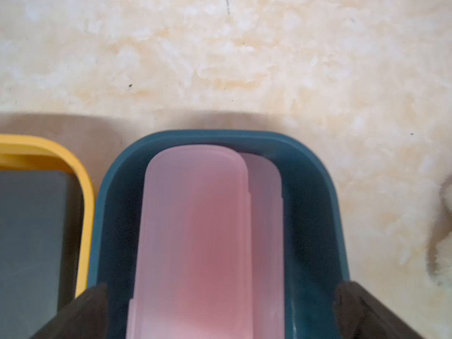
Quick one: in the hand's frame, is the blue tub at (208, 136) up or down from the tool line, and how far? The gripper should go 23 mm up.
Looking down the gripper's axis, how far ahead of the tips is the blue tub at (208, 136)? It's 114 mm.
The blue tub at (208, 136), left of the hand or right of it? Should be left.
